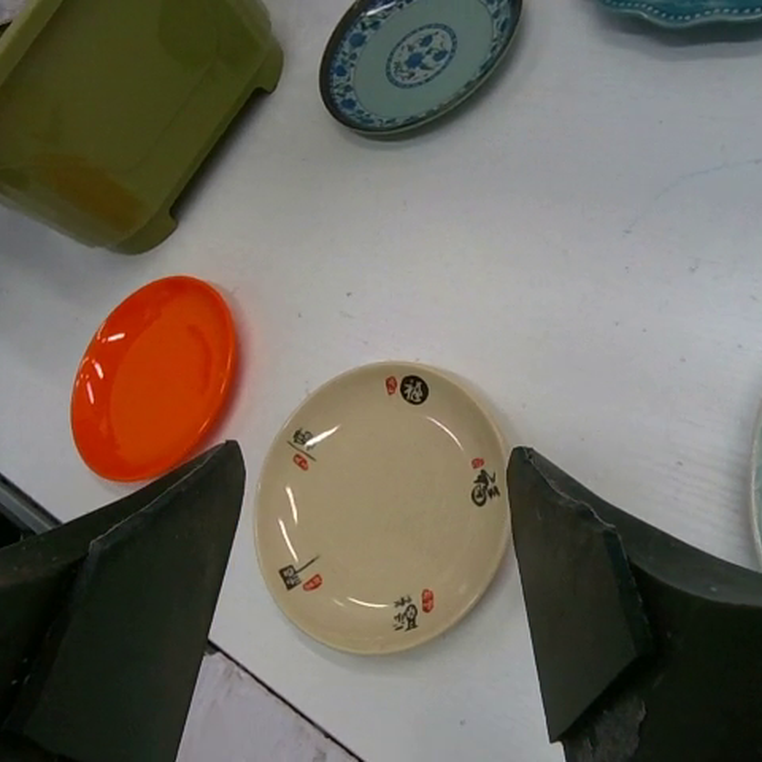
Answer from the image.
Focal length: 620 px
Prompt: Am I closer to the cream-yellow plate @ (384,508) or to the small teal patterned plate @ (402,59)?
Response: the cream-yellow plate

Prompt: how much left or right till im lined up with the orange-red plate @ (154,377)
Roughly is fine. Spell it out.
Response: left: seventeen centimetres

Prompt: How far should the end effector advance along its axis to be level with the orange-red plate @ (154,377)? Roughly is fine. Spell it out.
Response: twenty-one centimetres

